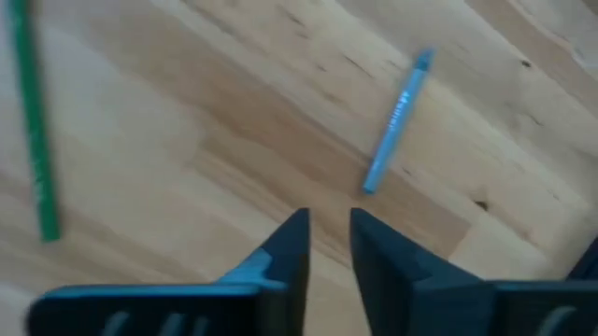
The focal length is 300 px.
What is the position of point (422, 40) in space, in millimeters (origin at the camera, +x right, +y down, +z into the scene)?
(67, -73, 170)

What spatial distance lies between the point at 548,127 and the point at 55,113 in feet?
0.93

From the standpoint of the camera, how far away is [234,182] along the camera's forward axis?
6.64 inches

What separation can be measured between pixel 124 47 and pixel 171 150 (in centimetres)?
5.6

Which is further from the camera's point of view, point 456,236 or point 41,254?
point 456,236

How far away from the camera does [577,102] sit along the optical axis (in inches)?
7.47

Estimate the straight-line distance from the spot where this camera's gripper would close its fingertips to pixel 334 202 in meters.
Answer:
0.07

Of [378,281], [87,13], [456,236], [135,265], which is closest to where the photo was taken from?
[378,281]

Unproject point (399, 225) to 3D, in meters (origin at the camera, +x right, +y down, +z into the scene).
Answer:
(0.059, 0.035, 0.187)

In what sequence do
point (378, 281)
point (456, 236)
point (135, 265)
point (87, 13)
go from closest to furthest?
point (378, 281)
point (87, 13)
point (135, 265)
point (456, 236)

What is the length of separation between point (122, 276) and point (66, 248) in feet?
0.11

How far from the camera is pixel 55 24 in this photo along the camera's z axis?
0.474 ft

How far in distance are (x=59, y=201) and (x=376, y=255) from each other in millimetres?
168

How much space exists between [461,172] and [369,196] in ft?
0.20

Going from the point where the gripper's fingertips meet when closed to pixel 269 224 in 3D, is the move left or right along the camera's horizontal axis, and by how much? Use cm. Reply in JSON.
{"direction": "left", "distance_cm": 3.1}

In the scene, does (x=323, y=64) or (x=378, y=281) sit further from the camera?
(x=323, y=64)

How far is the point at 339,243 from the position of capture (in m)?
0.18

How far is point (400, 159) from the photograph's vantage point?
180 millimetres

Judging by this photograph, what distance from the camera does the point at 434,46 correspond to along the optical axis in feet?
0.56

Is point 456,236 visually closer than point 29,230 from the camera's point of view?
No

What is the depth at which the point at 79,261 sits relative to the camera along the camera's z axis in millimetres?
164

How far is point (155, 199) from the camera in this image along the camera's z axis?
0.16m

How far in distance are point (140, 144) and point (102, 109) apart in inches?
0.98

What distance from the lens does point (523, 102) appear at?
185 millimetres

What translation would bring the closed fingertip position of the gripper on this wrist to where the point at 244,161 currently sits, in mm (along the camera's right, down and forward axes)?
(-44, -22, 59)

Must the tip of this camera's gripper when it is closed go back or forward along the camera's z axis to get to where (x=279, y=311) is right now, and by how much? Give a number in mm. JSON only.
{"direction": "back", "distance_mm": 60}

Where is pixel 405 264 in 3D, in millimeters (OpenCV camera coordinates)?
(22, 21, 65)
